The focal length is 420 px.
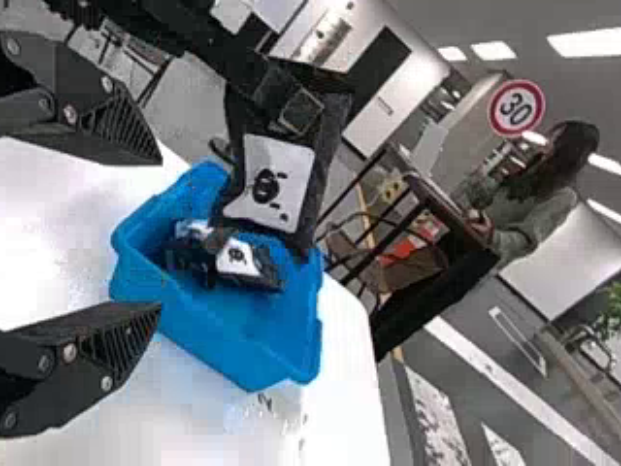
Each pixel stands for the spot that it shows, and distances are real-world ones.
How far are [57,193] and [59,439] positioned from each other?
0.918 ft

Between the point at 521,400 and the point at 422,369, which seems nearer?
the point at 422,369

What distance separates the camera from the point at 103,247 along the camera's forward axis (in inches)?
17.70

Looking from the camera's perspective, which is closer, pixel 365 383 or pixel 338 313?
pixel 365 383

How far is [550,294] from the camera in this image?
22.327ft

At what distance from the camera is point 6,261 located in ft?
1.146

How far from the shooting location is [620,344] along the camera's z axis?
6423 millimetres

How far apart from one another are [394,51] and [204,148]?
4.990 meters

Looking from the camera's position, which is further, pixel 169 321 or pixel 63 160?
pixel 63 160

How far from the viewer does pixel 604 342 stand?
254.48 inches

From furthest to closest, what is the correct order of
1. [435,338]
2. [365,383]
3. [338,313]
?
[435,338]
[338,313]
[365,383]

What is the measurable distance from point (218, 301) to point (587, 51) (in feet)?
14.173

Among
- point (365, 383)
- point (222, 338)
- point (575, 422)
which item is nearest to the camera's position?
point (222, 338)

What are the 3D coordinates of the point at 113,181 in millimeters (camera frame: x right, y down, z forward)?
(-263, -69, 553)

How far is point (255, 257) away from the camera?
0.556 metres

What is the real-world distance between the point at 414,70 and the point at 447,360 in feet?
17.046

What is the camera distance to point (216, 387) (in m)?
0.415

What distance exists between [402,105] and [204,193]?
704.3cm

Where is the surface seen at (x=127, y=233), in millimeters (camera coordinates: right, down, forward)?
(-164, 1, 370)

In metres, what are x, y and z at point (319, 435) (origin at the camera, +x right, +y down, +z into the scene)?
(0.009, 0.226, 0.468)

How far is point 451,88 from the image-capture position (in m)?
6.947

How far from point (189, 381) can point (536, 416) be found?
13.525ft

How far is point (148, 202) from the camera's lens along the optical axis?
1.414 ft
